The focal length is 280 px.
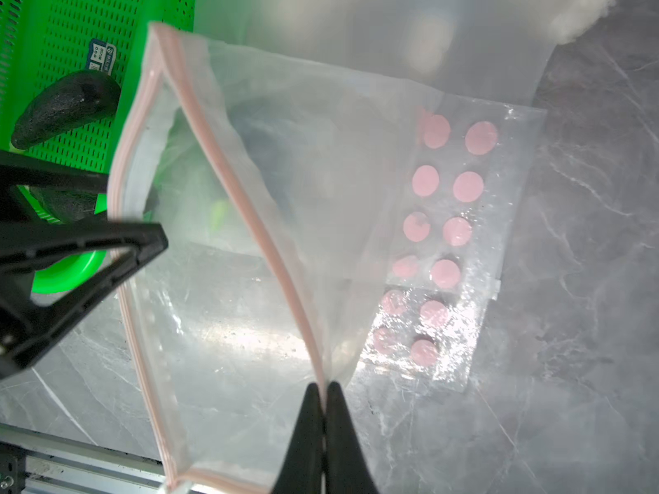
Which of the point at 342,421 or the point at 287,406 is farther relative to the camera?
the point at 287,406

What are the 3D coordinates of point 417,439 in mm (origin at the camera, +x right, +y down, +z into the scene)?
(94, 194, 309)

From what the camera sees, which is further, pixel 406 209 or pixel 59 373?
pixel 59 373

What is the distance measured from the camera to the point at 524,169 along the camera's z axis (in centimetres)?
27.0

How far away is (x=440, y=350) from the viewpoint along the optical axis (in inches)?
11.65

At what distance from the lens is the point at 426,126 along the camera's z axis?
0.848 ft

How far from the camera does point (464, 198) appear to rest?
0.266 metres

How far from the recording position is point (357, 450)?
0.067 meters

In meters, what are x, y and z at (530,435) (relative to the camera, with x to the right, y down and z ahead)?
(0.204, 0.179, 0.297)

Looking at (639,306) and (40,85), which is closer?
(639,306)

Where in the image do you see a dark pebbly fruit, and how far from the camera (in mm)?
(66, 107), 271 mm

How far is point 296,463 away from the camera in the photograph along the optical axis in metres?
0.066

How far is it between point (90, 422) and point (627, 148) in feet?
2.162

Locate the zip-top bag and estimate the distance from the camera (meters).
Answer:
(442, 205), 0.267 meters

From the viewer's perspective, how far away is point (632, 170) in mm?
264

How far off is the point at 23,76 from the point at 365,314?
47.8 cm

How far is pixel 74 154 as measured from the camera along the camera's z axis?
1.038ft

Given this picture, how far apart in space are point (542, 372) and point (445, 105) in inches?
10.31

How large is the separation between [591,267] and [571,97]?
149 mm
